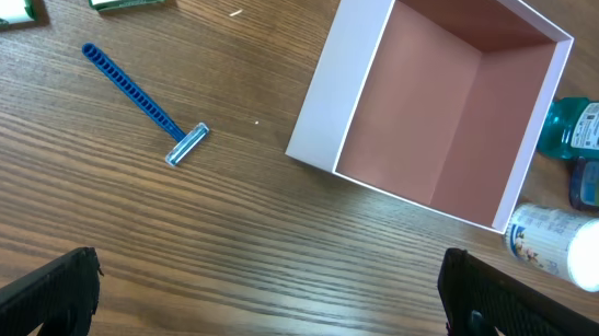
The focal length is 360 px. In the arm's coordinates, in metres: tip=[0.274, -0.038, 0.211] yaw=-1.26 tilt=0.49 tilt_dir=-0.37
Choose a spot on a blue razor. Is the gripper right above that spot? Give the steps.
Blue razor: pixel (188, 140)
Where the gripper would land: (188, 157)
Offset right in the image ≈ 0.000 m
Offset up in the image ≈ 0.016 m
Image right, in the arm's axes = (cos(yaw), sin(yaw)) = (cos(-1.26), sin(-1.26)) = (0.306, -0.952)
Image up, in the arm's axes = (-sin(yaw), cos(yaw)) = (0.952, 0.306)
Move = offset right × image right + offset up × image up = 0.000 × (0.306, -0.952) + 0.016 × (0.952, 0.306) = (0.015, 0.005) m
Goal = tip + move = (0.274, -0.038) + (0.015, 0.005) = (0.289, -0.033) m
Distance to move = √(0.015² + 0.005²) = 0.016 m
Lined up (within 0.02 m)? 0.016 < 0.02, so yes
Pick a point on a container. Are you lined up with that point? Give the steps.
Container: pixel (444, 57)
Where the gripper would land: (188, 157)
Offset right in the image ≈ 0.273 m
Offset up in the image ≈ 0.100 m
Image right, in the arm's axes = (cos(yaw), sin(yaw)) = (cos(-1.26), sin(-1.26)) = (0.306, -0.952)
Image up, in the arm's axes = (-sin(yaw), cos(yaw)) = (0.952, 0.306)
Move = offset right × image right + offset up × image up = 0.273 × (0.306, -0.952) + 0.100 × (0.952, 0.306) = (0.179, -0.229) m
Goal = tip + move = (0.274, -0.038) + (0.179, -0.229) = (0.453, -0.267) m
Distance to move = √(0.179² + (-0.229)²) = 0.291 m
Lined up (within 0.02 m)? 0.291 ≥ 0.02, so no
